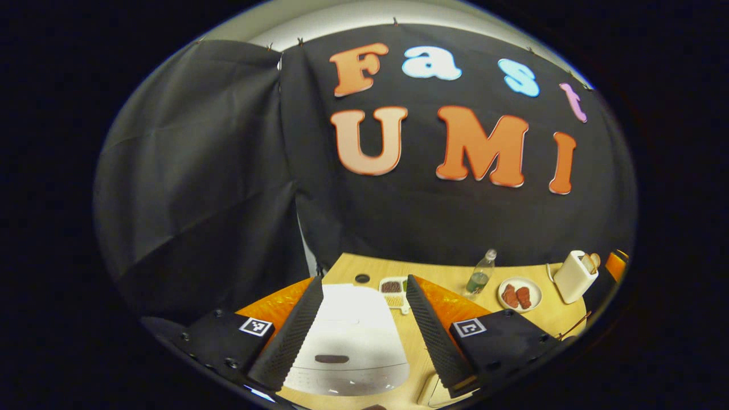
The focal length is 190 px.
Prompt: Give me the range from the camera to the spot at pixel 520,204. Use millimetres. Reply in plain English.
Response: Approximately 497 mm.

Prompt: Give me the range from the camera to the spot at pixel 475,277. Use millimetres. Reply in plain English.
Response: Approximately 432 mm.

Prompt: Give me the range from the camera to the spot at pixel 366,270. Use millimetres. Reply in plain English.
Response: Approximately 722 mm.

